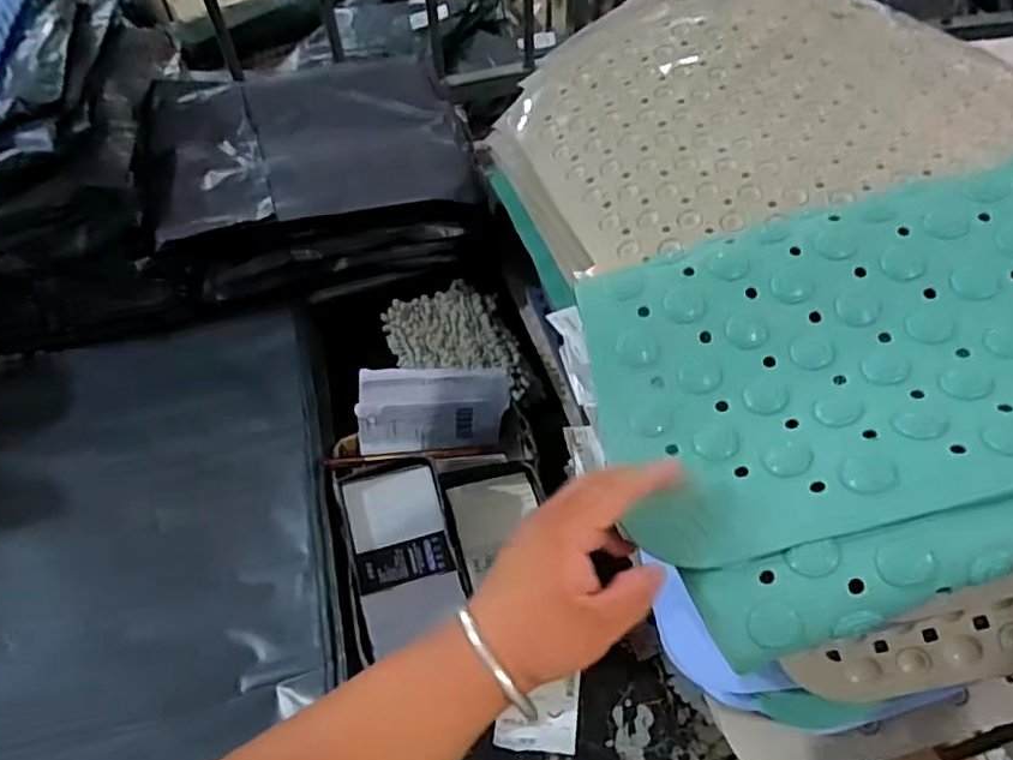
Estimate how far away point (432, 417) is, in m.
0.744
